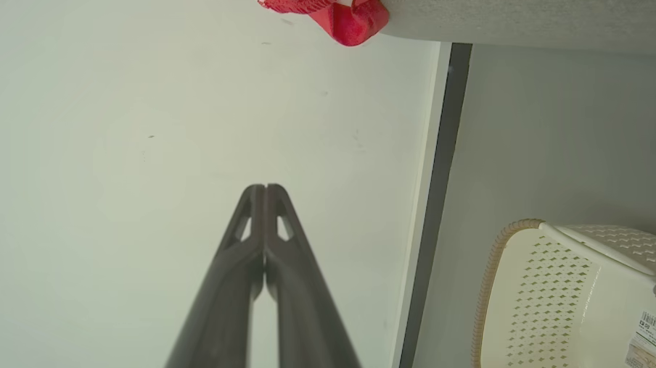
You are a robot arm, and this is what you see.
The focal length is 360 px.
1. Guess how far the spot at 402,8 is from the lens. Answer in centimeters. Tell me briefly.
The spot at 402,8 is at a depth of 31.1 cm.
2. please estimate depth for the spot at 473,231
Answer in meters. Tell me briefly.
The distance from the camera to the spot at 473,231 is 0.732 m.
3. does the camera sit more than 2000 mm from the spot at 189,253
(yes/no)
No
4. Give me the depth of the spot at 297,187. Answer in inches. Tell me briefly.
The spot at 297,187 lies at roughly 27.7 in from the camera.
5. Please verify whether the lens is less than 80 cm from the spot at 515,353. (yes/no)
Yes
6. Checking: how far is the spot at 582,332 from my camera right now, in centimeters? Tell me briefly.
The spot at 582,332 lies at roughly 52.5 cm from the camera.
